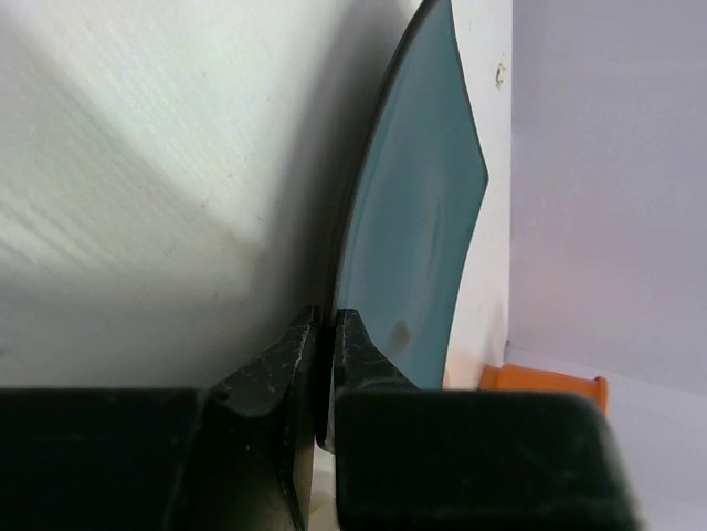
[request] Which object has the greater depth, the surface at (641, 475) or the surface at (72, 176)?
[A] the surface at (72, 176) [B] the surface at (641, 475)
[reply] [B] the surface at (641, 475)
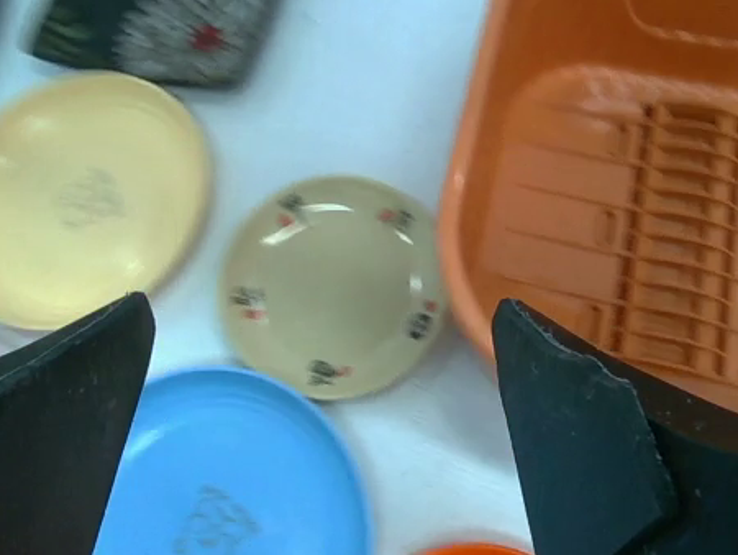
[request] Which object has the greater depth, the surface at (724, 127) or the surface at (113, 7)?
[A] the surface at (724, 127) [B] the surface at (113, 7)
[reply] [B] the surface at (113, 7)
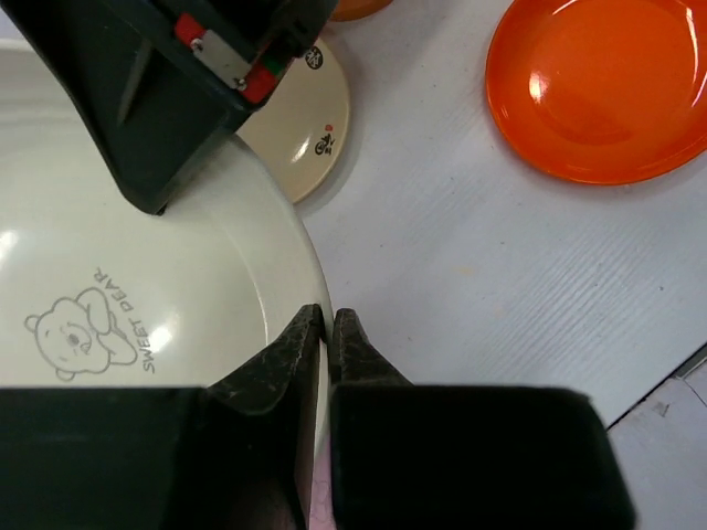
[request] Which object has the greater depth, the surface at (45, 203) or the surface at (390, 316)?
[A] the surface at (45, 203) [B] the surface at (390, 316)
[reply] [B] the surface at (390, 316)
